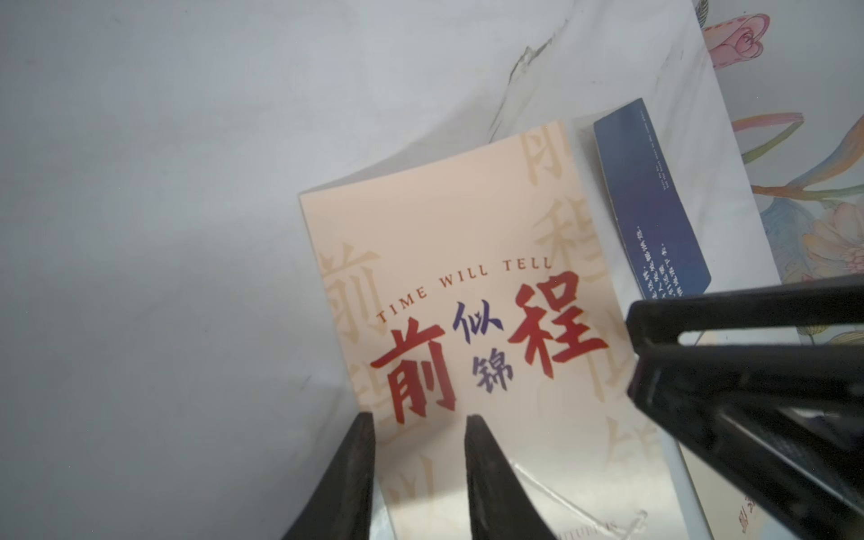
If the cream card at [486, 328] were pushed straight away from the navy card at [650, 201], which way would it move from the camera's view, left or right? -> left
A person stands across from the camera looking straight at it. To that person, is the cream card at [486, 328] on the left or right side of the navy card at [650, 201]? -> right
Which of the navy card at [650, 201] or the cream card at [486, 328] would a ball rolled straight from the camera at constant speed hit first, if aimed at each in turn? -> the cream card
